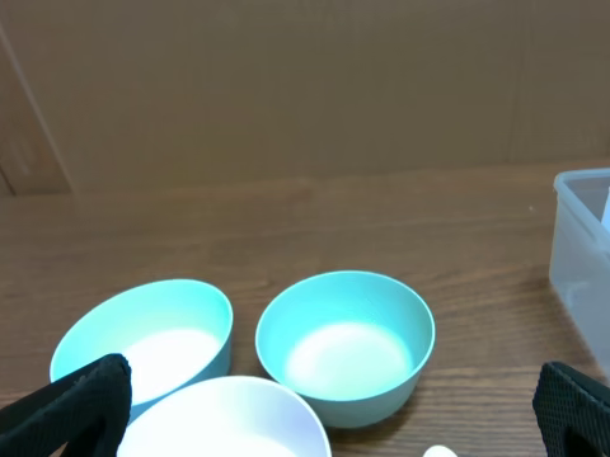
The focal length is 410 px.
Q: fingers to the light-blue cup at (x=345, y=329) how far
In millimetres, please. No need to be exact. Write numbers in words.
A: two hundred forty-two millimetres
